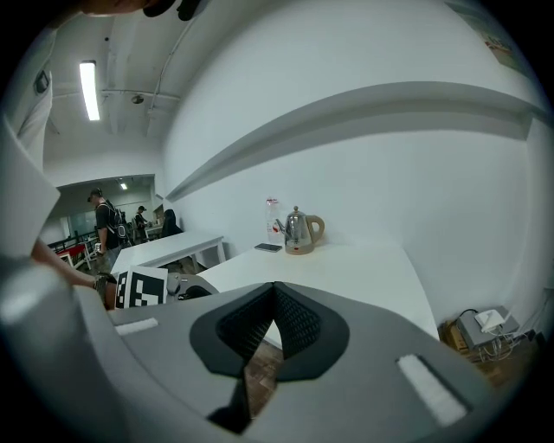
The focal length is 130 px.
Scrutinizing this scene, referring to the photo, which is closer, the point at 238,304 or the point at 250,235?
the point at 238,304

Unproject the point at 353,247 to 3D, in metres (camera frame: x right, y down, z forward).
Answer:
(0.387, 0.147, 0.607)

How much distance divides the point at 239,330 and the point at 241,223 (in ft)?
3.692

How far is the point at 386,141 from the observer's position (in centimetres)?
44.7

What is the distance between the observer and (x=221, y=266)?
607mm

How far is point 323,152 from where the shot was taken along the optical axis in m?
0.637

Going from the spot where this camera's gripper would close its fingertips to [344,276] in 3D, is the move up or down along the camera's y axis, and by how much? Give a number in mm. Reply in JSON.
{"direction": "down", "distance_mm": 147}

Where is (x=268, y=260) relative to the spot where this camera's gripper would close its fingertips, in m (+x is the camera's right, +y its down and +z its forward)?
(-0.037, 0.149, 0.509)

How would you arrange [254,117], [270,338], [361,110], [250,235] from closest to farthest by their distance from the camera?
1. [270,338]
2. [361,110]
3. [254,117]
4. [250,235]

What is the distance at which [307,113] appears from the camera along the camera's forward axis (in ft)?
1.818

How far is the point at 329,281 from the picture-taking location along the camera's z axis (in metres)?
0.398

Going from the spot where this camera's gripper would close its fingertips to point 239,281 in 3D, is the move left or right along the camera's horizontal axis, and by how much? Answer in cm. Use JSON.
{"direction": "left", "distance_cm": 14.2}

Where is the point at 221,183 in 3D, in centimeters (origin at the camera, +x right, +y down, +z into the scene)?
(-57.0, -35.7, 123.5)

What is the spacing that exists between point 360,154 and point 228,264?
85.4 cm

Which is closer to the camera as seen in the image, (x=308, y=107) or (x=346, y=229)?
(x=308, y=107)

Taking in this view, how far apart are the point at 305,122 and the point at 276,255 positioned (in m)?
0.757

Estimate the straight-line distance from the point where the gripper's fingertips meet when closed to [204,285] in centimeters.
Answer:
20.5

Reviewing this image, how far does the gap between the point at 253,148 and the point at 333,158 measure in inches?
23.60

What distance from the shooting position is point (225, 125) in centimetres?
83.0

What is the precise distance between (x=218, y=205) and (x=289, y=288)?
4.656 ft

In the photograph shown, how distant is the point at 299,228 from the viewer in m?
0.641

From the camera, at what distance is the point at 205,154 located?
1059 millimetres

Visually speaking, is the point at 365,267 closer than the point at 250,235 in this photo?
Yes

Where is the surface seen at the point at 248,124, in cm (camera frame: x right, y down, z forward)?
(-18.5, -59.1, 69.8)

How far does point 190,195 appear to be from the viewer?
1.817m

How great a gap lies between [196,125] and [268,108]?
1108 millimetres

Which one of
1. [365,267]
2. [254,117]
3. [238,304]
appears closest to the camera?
[238,304]
